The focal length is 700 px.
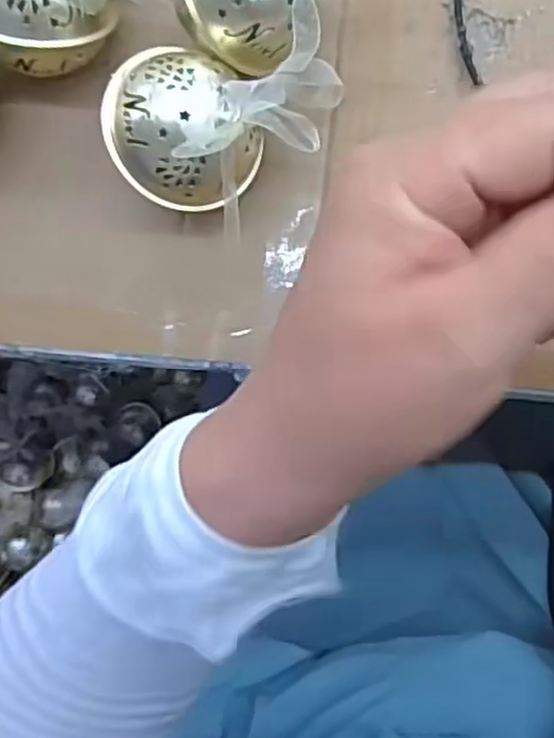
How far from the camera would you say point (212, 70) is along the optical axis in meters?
0.254

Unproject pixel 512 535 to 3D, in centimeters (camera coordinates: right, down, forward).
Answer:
(14.2, 9.8, 41.4)

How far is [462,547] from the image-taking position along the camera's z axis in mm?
415

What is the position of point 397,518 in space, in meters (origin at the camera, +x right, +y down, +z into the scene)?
(0.073, 0.085, 0.413)

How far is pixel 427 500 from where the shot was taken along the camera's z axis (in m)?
0.416

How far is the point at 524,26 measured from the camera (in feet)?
0.909

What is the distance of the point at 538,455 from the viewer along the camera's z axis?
1.476ft

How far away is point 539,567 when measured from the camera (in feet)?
1.325

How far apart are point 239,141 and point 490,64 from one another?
11.5cm

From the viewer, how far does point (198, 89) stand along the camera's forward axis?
0.816 ft

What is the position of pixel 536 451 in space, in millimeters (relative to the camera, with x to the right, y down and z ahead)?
(173, 54, 450)

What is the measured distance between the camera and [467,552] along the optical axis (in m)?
0.414

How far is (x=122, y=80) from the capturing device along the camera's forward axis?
0.258 metres
